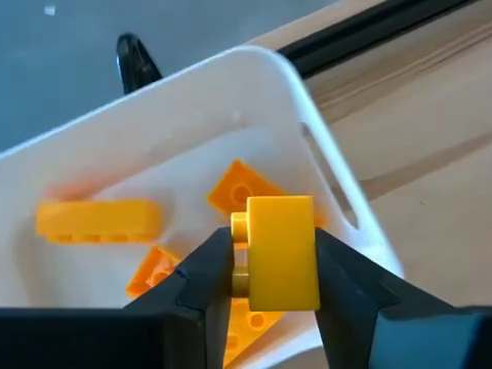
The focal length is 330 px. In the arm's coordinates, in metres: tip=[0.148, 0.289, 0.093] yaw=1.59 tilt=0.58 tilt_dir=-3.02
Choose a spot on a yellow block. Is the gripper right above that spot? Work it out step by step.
Yellow block: at (278, 251)
Going straight down, the gripper lands at: (273, 245)
Error right in the image ≈ 0.002 m
Error up in the image ≈ -0.003 m
Image right, in the arm's axes = (cos(yaw), sin(yaw)) = (cos(1.59), sin(1.59)) = (-0.019, 1.000)
Image up, in the arm's axes = (-sin(yaw), cos(yaw)) = (-1.000, -0.019)
Move = error right × image right + error up × image up = 0.002 × (-0.019, 1.000) + (-0.003) × (-1.000, -0.019) = (0.003, 0.002) m
Goal = tip + move = (0.148, 0.289) + (0.003, 0.002) = (0.151, 0.291) m
Length of the move = √(0.003² + 0.002²) = 0.004 m
Lined up (within 0.02 m)? 0.004 < 0.02, so yes
